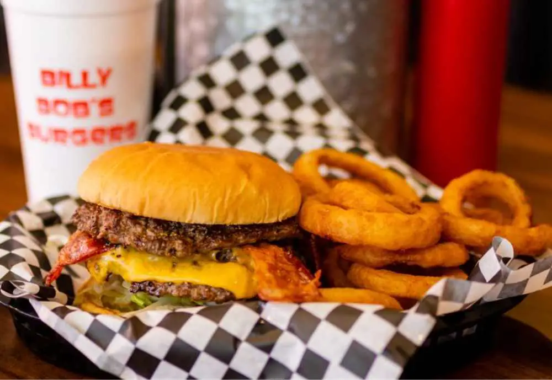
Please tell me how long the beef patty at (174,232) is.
11.3 cm.
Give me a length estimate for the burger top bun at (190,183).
11.2 cm.
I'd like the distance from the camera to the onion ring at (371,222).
57.5 cm.
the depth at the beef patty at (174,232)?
57.1 cm.
